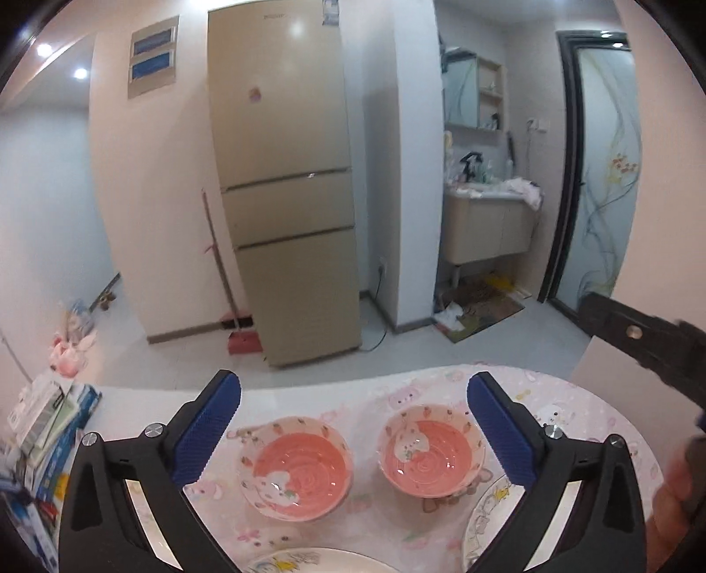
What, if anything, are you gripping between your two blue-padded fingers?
Nothing

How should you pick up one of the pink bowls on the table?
Grip it gently by the rim and keep it level so it doesn't slip or knock against the other dishes.

Which sits further from the lens, point (534, 282) or point (385, 235)?
point (534, 282)

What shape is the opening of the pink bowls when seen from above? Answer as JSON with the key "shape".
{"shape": "round"}

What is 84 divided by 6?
14

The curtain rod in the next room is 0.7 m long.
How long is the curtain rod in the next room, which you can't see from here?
0.7 m

